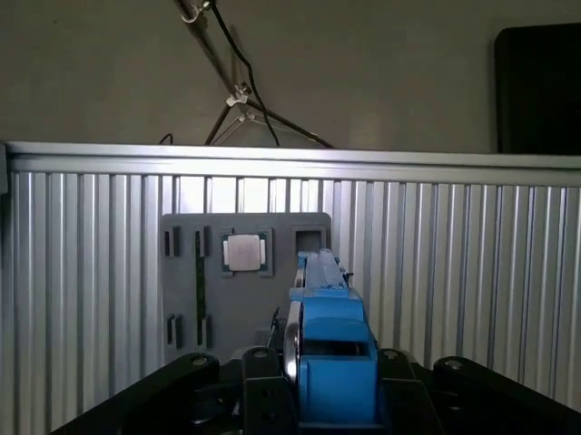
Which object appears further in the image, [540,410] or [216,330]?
[216,330]

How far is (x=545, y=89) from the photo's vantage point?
114.2 centimetres

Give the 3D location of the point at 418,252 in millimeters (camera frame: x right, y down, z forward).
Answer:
(158, 37, 441)

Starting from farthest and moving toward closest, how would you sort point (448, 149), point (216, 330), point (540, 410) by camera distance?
1. point (448, 149)
2. point (216, 330)
3. point (540, 410)

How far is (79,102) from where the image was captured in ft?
4.119

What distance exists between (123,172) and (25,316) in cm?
21.9

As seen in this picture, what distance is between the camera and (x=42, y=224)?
0.441m

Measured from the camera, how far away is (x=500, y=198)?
445 millimetres

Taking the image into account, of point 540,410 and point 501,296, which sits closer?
point 540,410

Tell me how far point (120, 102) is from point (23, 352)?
3.389ft

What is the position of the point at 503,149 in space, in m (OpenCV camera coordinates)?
(0.693, -0.236, 1.158)

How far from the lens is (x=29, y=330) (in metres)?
0.443

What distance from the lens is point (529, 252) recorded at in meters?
0.443

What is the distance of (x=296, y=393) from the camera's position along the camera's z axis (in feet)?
0.331

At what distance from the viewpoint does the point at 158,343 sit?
44.1cm

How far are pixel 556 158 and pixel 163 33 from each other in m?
1.276

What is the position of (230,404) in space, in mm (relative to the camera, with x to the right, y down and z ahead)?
(-17, 53, 103)

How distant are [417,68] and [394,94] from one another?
12.6 cm

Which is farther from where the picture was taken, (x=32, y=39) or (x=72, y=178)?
(x=32, y=39)

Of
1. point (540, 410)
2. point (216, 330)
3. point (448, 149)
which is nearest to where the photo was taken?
point (540, 410)

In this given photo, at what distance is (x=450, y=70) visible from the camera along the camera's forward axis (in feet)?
4.110

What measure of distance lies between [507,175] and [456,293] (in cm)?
15.9

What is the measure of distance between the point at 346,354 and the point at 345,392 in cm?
1.2
